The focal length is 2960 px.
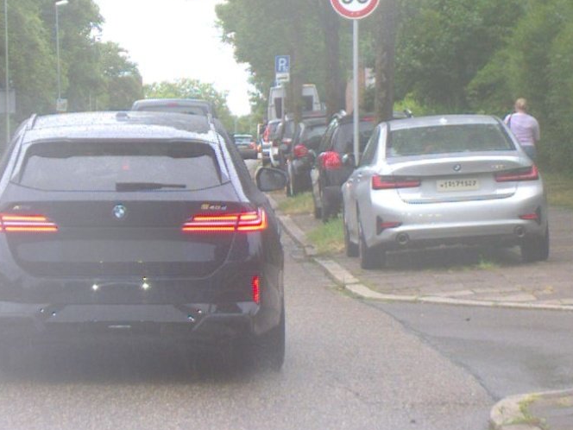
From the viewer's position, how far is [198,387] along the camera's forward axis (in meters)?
15.9

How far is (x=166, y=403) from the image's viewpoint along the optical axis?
1584cm

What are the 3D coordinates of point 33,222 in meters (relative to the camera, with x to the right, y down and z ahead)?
(-1.37, 0.04, 15.93)

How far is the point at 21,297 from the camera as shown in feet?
52.4

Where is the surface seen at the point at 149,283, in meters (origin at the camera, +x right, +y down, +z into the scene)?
(-0.74, 0.37, 15.92)

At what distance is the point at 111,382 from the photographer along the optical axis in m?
16.0

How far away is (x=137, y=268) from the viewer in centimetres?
1593

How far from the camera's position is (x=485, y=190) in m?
27.9

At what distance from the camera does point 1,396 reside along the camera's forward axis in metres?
15.6

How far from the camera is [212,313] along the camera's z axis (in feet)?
52.4

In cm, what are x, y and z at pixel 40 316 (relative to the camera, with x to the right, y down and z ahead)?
(-133, 54, 1593)

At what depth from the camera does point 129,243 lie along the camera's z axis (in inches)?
627
